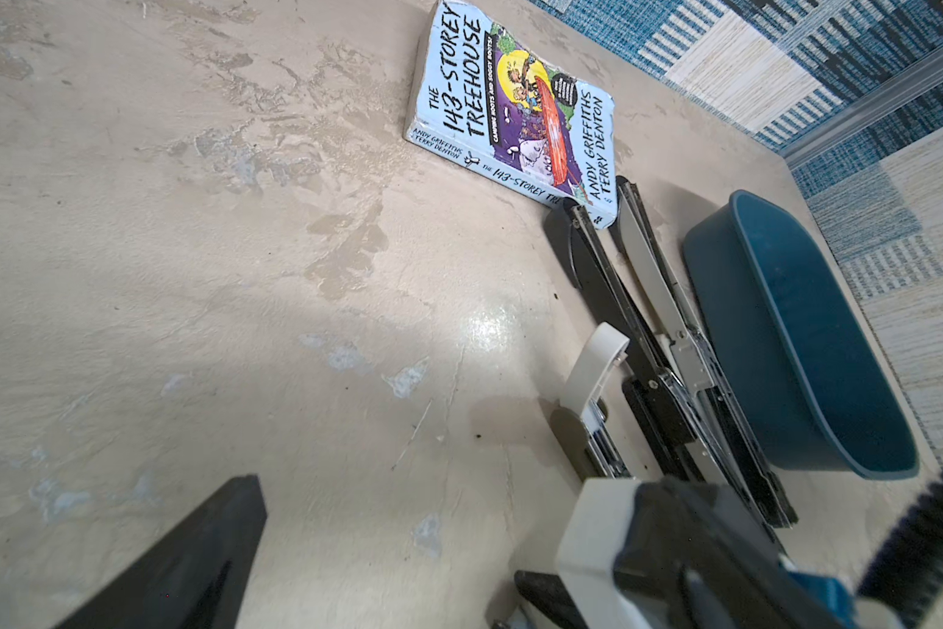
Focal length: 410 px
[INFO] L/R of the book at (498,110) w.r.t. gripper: right
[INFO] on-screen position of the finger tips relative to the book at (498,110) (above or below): below
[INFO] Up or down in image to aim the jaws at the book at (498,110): up
